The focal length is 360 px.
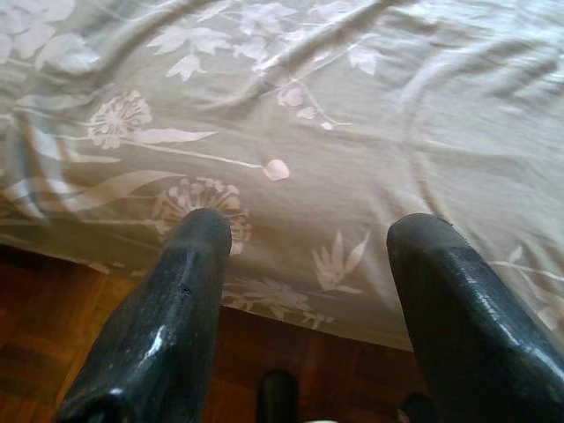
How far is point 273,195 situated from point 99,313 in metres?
0.589

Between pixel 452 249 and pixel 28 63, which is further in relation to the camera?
pixel 28 63

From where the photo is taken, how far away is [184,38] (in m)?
0.344

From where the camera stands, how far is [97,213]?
319mm

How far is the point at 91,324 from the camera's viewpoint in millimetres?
709

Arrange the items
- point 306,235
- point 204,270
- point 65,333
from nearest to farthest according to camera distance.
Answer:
1. point 204,270
2. point 306,235
3. point 65,333

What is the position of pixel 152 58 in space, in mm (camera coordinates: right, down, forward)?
(-122, -145, 335)

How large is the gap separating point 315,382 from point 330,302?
407 mm

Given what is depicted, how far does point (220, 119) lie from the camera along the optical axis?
323mm

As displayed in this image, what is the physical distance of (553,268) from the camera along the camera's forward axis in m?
0.306

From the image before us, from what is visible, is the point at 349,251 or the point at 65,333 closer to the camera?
the point at 349,251

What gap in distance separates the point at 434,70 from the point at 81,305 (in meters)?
0.753

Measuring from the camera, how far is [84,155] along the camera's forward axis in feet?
1.025

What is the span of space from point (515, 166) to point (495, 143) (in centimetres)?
2.8

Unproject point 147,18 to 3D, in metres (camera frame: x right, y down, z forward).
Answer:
(-0.130, -0.189, 0.345)

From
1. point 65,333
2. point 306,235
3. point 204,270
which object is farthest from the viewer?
point 65,333

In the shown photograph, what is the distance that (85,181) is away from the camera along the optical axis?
1.026 ft

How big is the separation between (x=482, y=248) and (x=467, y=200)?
0.143 feet

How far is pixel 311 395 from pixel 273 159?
53.6cm

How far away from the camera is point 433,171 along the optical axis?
1.058 ft

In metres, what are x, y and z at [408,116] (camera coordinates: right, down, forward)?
(0.122, -0.091, 0.338)

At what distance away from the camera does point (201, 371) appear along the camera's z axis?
2.74 inches

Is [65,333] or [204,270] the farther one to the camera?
[65,333]
